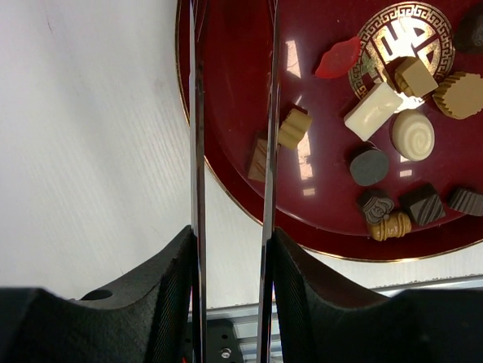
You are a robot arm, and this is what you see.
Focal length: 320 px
**Question:** how much to nudge the hand left or right for the gold emblem at x=410, y=28
Answer in millimeters.
**Answer:** Right: 117 mm.

**Question:** side-to-side offset of the plate at x=317, y=191 from fingertips
Answer in millimeters.
**Answer:** Right: 67 mm.

**Question:** how much further forward from the gripper tips to the gold emblem at x=410, y=28
Answer in millimeters.
**Answer:** ~137 mm.

**Question:** Quick sanity check: is the tan chocolate at x=463, y=94 closer than 440 mm to the end effector tips? Answer yes or no.
**Answer:** Yes.

**Question:** In the direction the gripper is pointing, how far off is the plate at x=317, y=191 (millimeters)?
**Answer:** ~89 mm.

